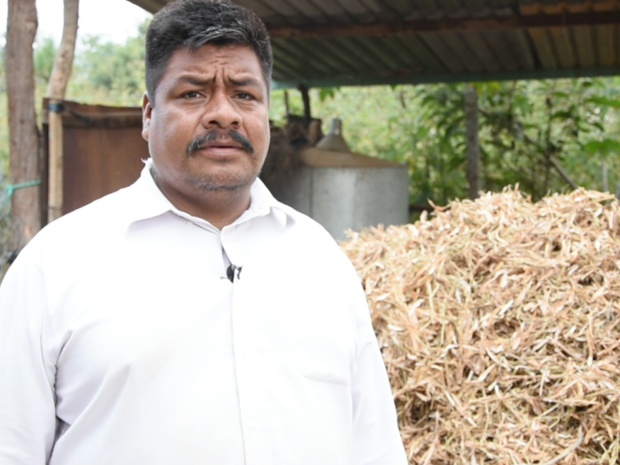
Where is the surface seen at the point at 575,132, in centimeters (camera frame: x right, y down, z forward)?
(351, -132, 957)

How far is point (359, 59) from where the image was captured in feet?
25.1

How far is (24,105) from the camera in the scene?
4.72 meters

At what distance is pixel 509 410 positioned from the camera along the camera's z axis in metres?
2.66

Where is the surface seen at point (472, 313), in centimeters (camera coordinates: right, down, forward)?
(68, 34, 300)

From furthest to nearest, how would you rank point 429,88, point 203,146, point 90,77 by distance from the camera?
point 90,77, point 429,88, point 203,146

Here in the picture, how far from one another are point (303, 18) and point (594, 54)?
3240 millimetres

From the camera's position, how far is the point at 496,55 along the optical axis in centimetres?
737

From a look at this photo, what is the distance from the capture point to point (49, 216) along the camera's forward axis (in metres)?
4.87

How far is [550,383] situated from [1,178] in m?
4.78

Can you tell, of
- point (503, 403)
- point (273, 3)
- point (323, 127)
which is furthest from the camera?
point (323, 127)

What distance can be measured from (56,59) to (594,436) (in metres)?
4.15

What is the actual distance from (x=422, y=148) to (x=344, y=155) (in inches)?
161

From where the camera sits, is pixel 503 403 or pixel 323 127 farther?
pixel 323 127

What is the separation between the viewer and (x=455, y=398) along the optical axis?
8.99 feet

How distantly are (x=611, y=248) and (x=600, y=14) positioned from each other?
3179 millimetres

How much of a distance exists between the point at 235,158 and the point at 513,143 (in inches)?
350

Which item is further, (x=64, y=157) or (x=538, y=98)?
(x=538, y=98)

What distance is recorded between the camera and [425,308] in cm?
310

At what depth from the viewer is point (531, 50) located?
23.6 feet

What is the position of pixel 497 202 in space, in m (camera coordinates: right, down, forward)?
(0.95, -0.16, 3.68)

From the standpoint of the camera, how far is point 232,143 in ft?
5.16

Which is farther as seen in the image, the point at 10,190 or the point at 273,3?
the point at 273,3
